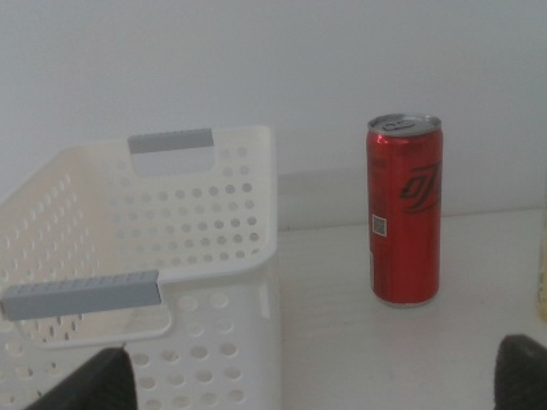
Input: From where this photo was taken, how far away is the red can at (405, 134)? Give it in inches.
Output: Roughly 16.1 inches
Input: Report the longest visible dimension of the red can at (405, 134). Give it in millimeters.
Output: Roughly 155 millimeters
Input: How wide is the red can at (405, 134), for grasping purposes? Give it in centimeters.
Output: Roughly 5.4 centimeters
